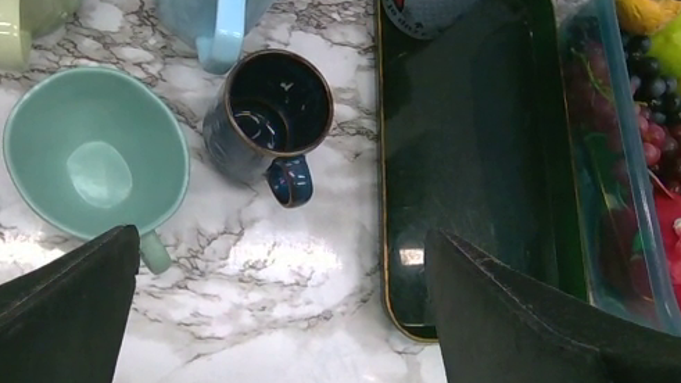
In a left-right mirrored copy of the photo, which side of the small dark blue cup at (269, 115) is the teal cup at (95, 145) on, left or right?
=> right
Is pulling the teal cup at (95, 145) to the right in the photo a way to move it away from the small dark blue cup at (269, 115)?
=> no
